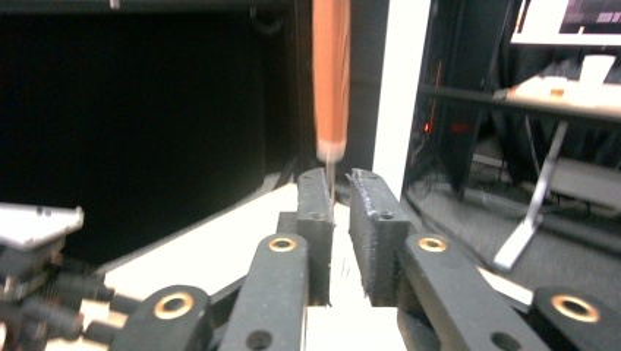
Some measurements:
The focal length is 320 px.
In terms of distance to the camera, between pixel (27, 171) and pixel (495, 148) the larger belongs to pixel (495, 148).
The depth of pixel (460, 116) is 1.7 meters.
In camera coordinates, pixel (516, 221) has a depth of 1.6 meters.
